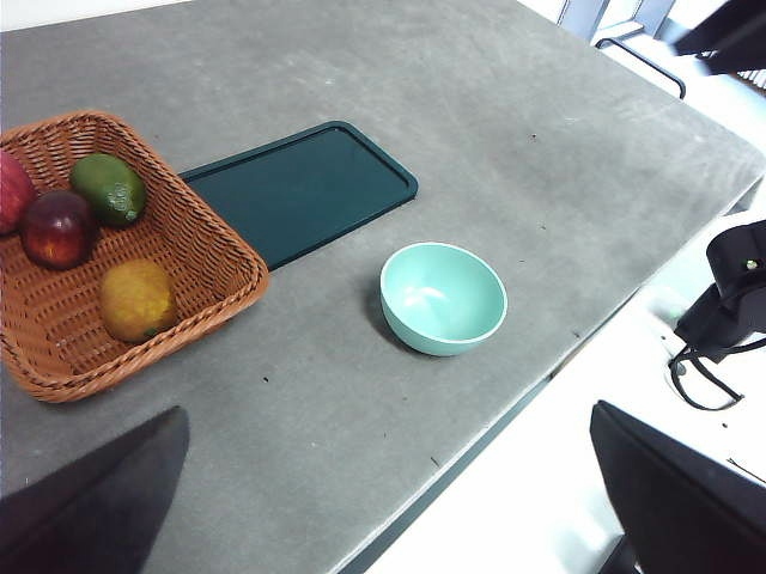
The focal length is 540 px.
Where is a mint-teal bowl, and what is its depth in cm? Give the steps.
Location: (443, 298)
Endpoints: (444, 243), (444, 355)
Span in the image = 355 - 243 = 112 px
Physical span: about 11.1 cm
Depth = focal length * physical span / span in the image = 540 * 11.1 / 112 = 53.5 cm
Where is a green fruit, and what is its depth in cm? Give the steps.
Location: (102, 178)
Endpoints: (85, 158), (135, 219)
Span in the image = sqrt((135 - 85)^2 + (219 - 158)^2) = 79 px
Physical span: about 7.2 cm
Depth = focal length * physical span / span in the image = 540 * 7.2 / 79 = 49.2 cm
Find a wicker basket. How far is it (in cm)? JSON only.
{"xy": [62, 355], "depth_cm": 43.2}
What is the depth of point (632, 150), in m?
0.832
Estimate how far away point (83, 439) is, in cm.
40.5
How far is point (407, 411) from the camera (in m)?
0.474
